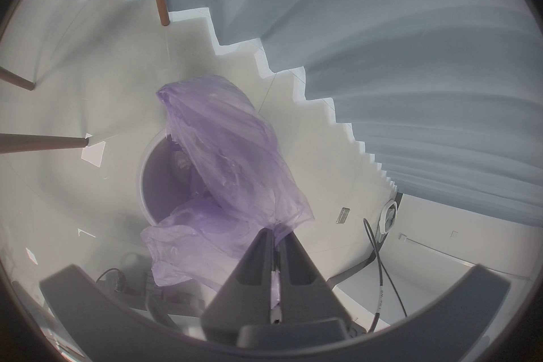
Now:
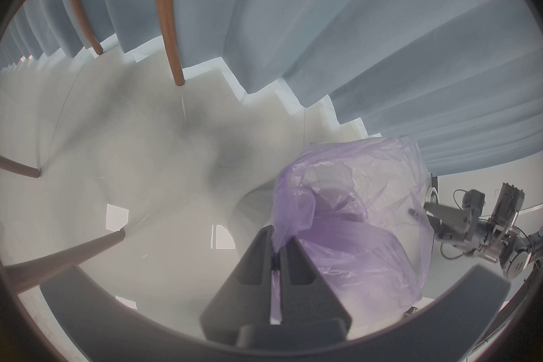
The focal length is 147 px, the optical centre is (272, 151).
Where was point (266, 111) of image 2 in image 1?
[235, 65]
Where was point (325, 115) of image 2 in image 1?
[295, 86]
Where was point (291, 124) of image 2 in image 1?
[256, 84]
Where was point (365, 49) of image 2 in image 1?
[328, 23]
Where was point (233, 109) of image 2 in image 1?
[204, 55]
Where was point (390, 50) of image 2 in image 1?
[352, 28]
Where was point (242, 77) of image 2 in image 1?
[218, 28]
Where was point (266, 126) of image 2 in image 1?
[231, 78]
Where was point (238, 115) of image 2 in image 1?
[207, 62]
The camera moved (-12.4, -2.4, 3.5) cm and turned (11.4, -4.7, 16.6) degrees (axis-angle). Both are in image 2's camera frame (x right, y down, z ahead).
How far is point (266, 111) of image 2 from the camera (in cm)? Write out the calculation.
Same point in image 1: (235, 65)
Lens distortion: too large to triangulate
Depth ≈ 44.2 cm
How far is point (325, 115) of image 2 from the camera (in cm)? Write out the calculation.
Same point in image 1: (295, 86)
Lens distortion: small
Without the rotation = (295, 86) rotated by (-11.4, 4.7, -16.6) degrees = (291, 112)
Disparity in x = 291 − 325 = -34 px
Pixels from centre = 291 − 272 = 19 px
Depth = (focal length × move right − pixels from centre × move ahead) ÷ disparity = (147 × (-12.4) − 19 × 3.5) ÷ (-34) = (-1822.8 − 66.5) ÷ (-34) = -1889.3 ÷ (-34) = 55.6 cm
